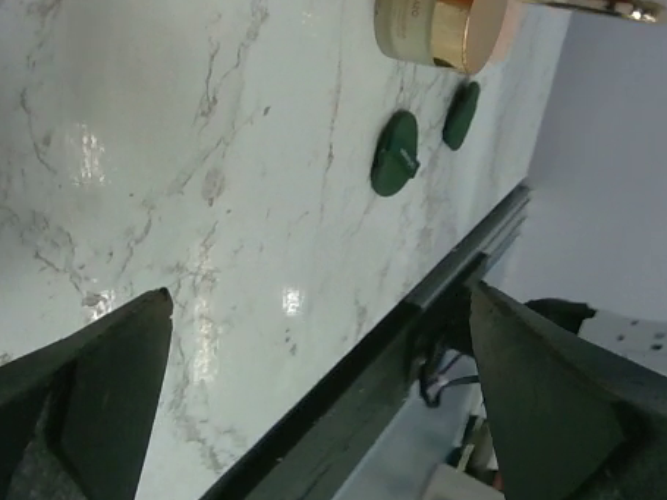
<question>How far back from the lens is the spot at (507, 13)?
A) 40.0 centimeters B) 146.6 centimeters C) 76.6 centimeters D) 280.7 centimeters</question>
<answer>A</answer>
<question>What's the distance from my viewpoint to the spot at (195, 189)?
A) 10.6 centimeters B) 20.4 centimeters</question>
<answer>B</answer>
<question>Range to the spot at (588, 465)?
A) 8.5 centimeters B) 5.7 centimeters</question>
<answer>A</answer>
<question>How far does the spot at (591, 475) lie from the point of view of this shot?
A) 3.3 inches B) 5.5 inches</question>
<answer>A</answer>
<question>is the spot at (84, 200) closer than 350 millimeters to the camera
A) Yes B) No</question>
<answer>A</answer>
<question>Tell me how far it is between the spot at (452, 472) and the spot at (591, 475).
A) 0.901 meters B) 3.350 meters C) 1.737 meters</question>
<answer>A</answer>
